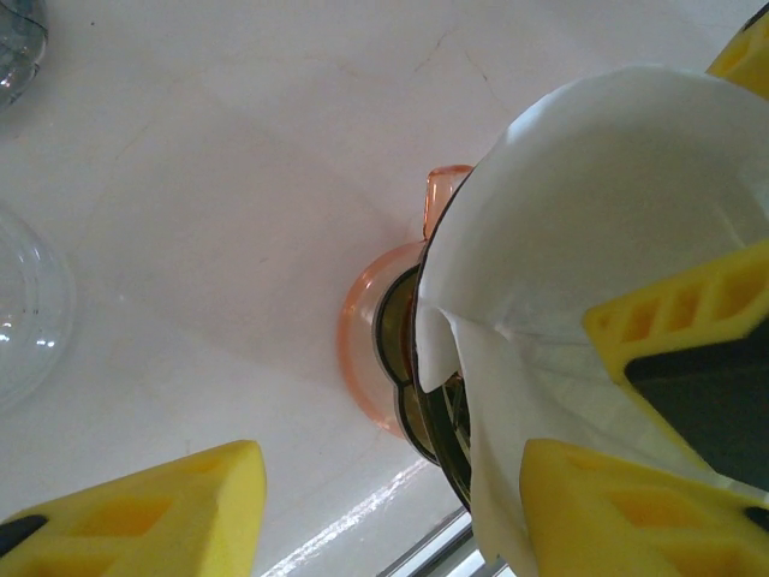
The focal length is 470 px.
Q: How far the fingers are from the coffee filter at (577, 216) (m)? Answer in JSON.
A: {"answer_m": 0.08}
